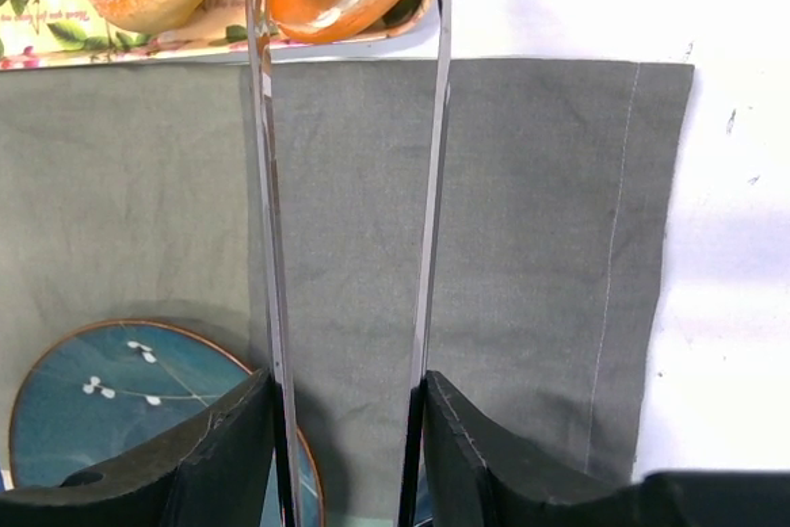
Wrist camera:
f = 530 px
Query: The bread at (153,19) fixed: must the gripper move left to align with it? (Y/N)
Result: Y
Query: Can you confirm whether the blue plate at (117,382) is to the right of the gripper? (Y/N)
Result: N
Query: If the robot picked up the blue plate at (117,382), which way would it have to carry it in the image to reach the bread at (153,19), down or up?
Result: up
Query: Would a 6 cm forward shift leave the gripper's fingertips beyond the blue plate at (117,382)? (Y/N)
Result: N
